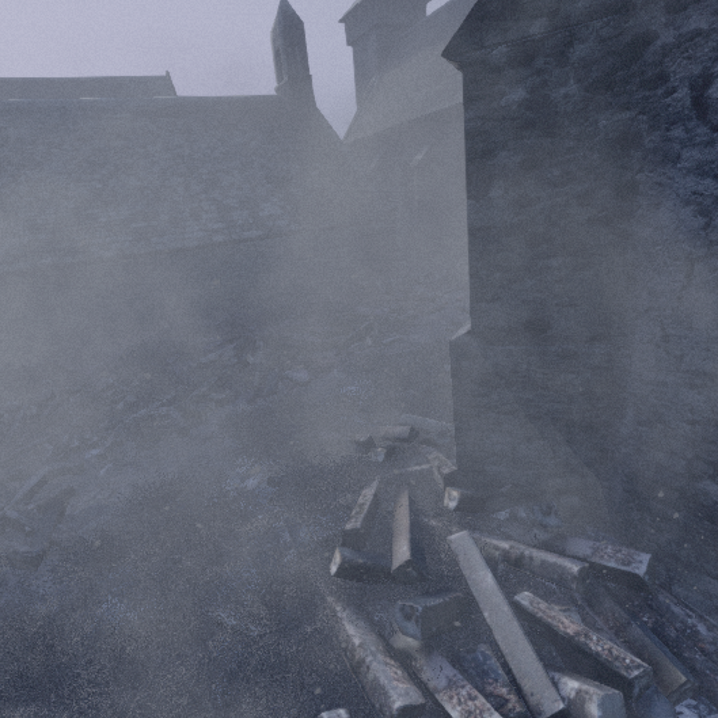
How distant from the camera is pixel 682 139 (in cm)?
303

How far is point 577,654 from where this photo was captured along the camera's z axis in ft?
11.2

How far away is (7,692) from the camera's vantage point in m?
3.42

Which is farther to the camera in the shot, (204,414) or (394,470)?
(204,414)

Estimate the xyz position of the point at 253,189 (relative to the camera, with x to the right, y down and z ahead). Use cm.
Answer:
(-434, -695, 1726)

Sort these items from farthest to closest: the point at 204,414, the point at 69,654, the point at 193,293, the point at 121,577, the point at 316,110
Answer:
the point at 316,110 > the point at 193,293 > the point at 204,414 > the point at 121,577 > the point at 69,654

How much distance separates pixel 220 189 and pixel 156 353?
9.05 m

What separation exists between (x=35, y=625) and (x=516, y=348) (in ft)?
17.4

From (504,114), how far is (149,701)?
17.9 ft

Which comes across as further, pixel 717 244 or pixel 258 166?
pixel 258 166

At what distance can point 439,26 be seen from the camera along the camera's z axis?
23.1 m

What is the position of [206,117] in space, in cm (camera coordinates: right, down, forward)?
(-691, -1097, 1891)

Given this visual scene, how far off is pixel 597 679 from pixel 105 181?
61.5 ft

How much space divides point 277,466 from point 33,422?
5864mm

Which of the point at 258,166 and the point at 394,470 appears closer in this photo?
the point at 394,470

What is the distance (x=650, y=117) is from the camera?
10.3ft

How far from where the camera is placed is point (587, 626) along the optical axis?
12.6 feet

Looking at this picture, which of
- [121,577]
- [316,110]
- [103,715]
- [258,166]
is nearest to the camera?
[103,715]

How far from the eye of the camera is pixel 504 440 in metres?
4.57

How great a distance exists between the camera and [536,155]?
3.57 metres

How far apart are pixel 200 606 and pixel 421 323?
10213 millimetres

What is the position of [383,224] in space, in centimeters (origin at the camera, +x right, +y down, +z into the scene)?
(101, -576, 1840)

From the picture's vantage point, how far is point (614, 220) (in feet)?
11.7
